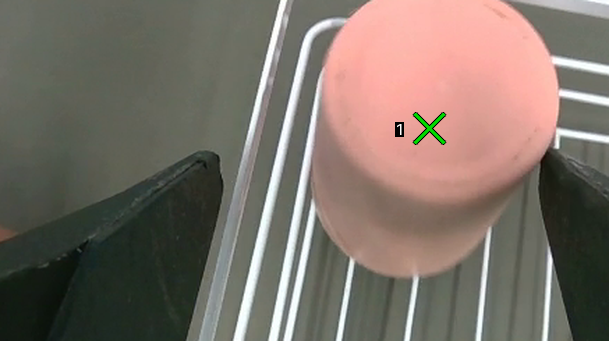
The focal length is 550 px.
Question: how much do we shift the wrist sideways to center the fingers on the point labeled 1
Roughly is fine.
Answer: Right 0.01 m.

